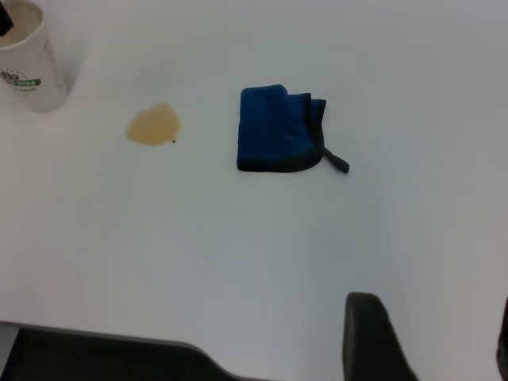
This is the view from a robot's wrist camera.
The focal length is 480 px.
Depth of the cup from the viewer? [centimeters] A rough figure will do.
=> 57
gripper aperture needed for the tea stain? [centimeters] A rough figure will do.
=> 7
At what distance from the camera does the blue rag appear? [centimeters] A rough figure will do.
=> 59
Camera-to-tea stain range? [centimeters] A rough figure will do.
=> 61
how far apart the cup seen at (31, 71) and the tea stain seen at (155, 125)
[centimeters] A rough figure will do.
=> 15
